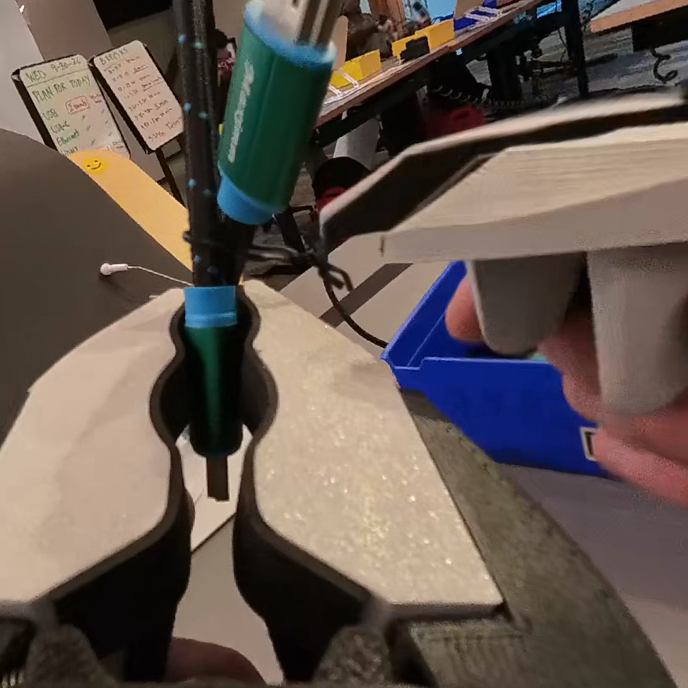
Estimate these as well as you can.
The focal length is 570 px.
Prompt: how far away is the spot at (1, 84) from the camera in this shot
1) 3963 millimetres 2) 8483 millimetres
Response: 1) 3963 millimetres

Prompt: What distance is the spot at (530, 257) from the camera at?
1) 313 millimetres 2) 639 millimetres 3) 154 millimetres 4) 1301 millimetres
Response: 3) 154 millimetres

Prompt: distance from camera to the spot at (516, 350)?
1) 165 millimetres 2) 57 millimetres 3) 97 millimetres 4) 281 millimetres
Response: 1) 165 millimetres

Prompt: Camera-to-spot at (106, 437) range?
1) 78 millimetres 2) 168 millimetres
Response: 1) 78 millimetres

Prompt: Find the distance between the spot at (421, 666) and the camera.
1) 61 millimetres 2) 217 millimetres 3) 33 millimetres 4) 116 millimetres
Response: 1) 61 millimetres

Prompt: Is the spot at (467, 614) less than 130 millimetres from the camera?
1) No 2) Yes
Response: 2) Yes

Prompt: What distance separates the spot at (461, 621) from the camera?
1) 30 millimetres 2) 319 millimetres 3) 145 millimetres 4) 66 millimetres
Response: 4) 66 millimetres

